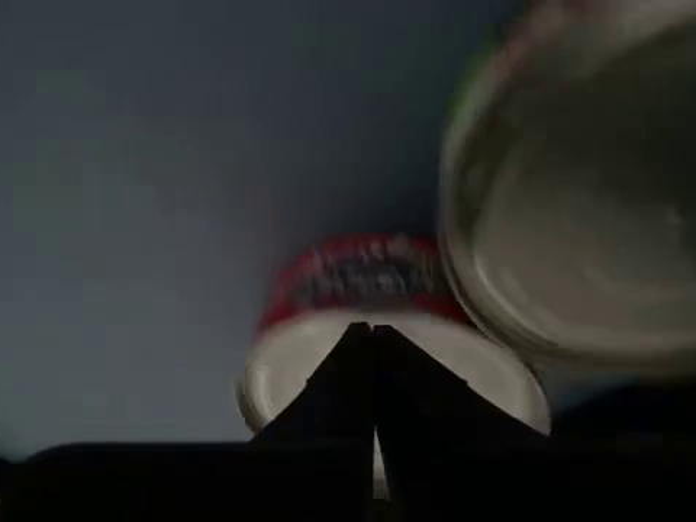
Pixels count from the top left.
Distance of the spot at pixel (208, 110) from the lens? 0.116 metres
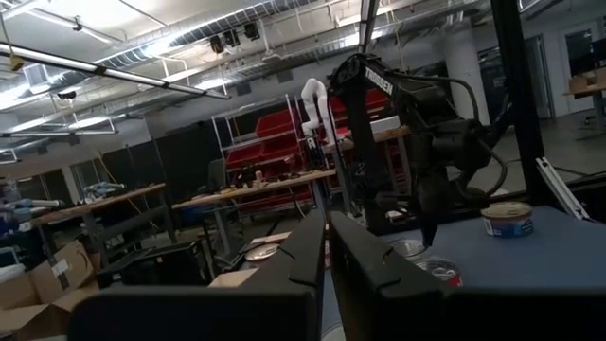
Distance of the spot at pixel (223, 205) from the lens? 3.540 metres
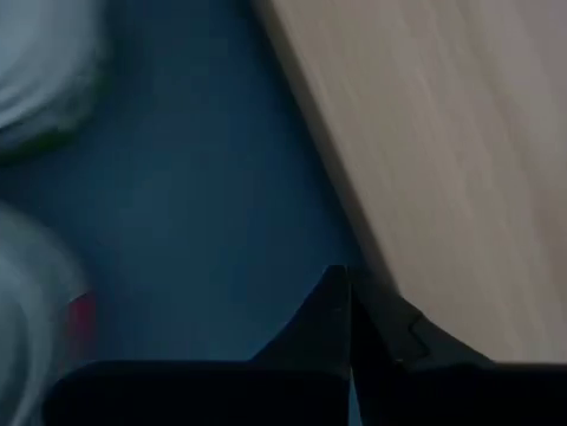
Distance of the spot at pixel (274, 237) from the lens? 0.147 metres
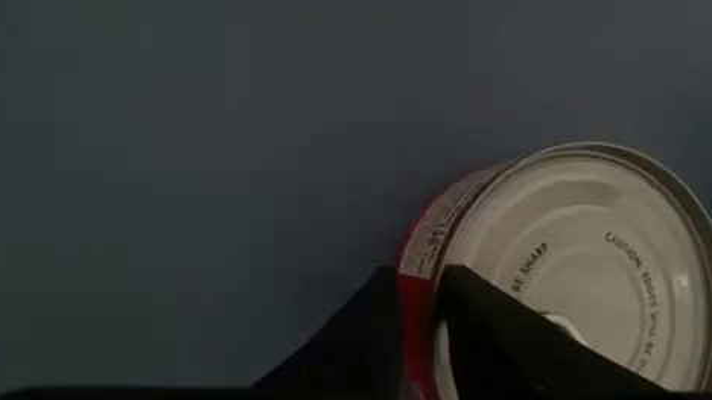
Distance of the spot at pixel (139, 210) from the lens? 0.115 metres
